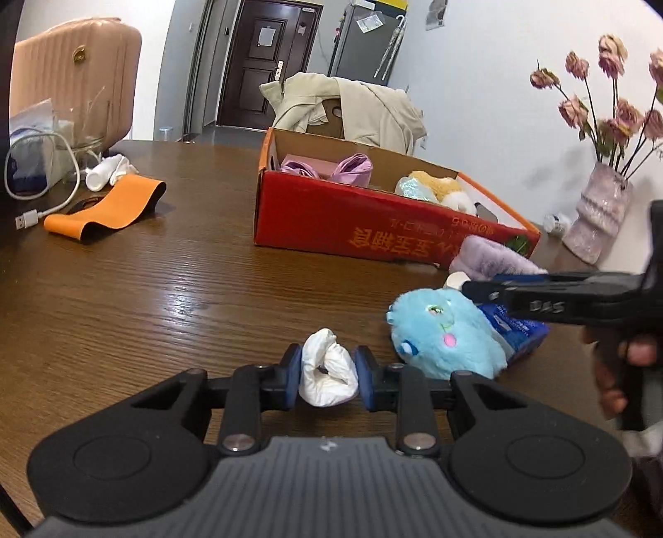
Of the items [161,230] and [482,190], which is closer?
[161,230]

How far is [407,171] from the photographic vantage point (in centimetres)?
47.5

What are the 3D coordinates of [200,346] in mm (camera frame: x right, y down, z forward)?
(-77, 42, 170)

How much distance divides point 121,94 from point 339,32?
9.201 feet

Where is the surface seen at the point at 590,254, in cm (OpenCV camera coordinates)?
(63.7, -5.3, 55.5)

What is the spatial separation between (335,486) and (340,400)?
0.091 m

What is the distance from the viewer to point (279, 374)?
10.6 centimetres

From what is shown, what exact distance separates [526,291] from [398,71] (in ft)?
9.296

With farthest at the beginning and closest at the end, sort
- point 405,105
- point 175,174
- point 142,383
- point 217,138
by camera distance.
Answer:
point 217,138 > point 405,105 > point 175,174 > point 142,383

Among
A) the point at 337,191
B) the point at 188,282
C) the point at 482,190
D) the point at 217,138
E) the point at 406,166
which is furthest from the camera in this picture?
the point at 217,138

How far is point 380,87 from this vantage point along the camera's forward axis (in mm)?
967

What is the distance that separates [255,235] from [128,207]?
0.140 meters

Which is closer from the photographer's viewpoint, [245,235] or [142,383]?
[142,383]

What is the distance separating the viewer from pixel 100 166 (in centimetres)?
28.9

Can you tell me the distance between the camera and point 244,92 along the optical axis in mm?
3842

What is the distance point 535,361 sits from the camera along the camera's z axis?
0.751ft

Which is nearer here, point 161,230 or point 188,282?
point 188,282

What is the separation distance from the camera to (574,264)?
1.697 ft

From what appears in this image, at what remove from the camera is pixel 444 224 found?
0.924 feet

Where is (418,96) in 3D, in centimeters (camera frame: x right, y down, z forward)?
(62.3, -126.9, 185.6)

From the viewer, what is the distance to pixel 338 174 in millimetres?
328

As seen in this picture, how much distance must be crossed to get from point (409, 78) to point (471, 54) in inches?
36.48

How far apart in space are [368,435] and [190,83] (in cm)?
374.5
